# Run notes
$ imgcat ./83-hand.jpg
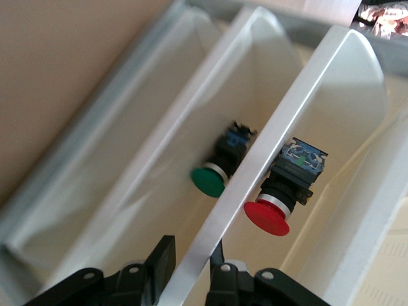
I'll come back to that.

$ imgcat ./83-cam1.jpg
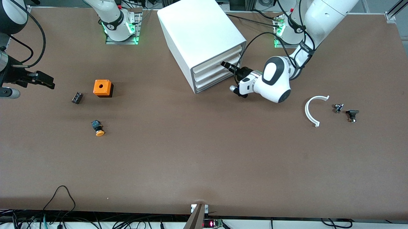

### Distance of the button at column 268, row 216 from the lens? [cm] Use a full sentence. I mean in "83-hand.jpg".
The button at column 268, row 216 has a depth from the camera of 16.3 centimeters.

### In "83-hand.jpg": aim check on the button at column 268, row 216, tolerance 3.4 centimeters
No.

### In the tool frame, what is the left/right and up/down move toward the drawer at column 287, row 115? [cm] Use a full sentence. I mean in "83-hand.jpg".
Pointing the fingers straight at the drawer at column 287, row 115 calls for a shift of 6.1 centimeters right and 8.8 centimeters up.

